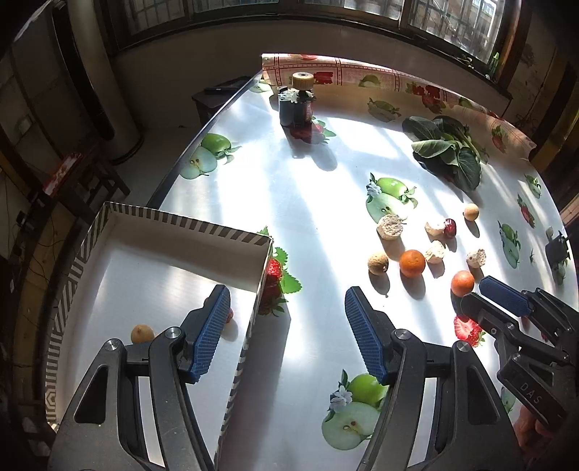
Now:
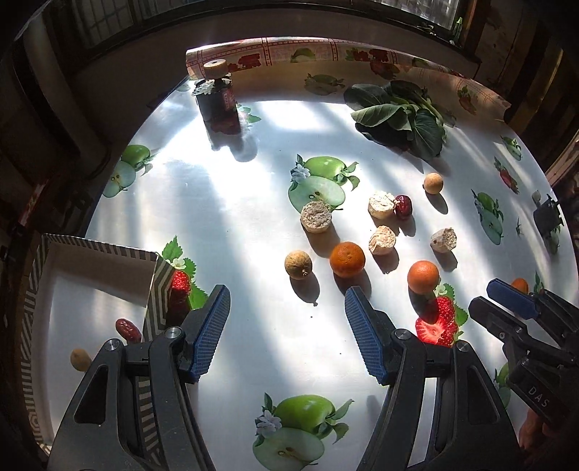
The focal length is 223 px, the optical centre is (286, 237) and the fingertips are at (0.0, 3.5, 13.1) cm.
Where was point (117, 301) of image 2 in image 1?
[199, 280]
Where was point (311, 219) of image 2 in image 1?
[388, 227]
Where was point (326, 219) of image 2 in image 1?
[399, 229]
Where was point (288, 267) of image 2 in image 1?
[373, 263]
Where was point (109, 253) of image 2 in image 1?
[199, 232]
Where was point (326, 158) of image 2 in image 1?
[393, 179]
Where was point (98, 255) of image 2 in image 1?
[176, 233]
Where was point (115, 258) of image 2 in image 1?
[202, 237]
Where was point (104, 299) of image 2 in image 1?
[183, 276]
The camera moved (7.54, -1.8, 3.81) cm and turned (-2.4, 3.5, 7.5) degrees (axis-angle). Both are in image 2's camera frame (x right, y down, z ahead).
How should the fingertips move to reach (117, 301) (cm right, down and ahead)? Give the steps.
Match in image 1: (199, 280)
Lens distortion: too large to triangulate
Estimated depth ≈ 17.1 cm
Right of the camera ≈ -17.2 cm
Down from the camera ≈ 6.6 cm
Offset = (right, down, depth) - fingertips = (-17.2, 6.6, 17.1) - (0.0, 3.5, 13.1) = (-17.2, 3.1, 4.0) cm
Between the fingers? no
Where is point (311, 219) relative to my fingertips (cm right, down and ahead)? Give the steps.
Match in image 1: (388, 227)
Lens distortion: too large to triangulate
Estimated depth ≈ 20.3 cm
Right of the camera = (x - centre x) × depth / focal length = (311 - 286) × 20.3 / 223 = 2.3 cm
Down from the camera = (y - centre y) × depth / focal length = (219 - 237) × 20.3 / 223 = -1.6 cm
Offset = (right, down, depth) - fingertips = (2.3, -1.6, 20.3) - (0.0, 3.5, 13.1) = (2.3, -5.1, 7.2) cm
Between the fingers? no
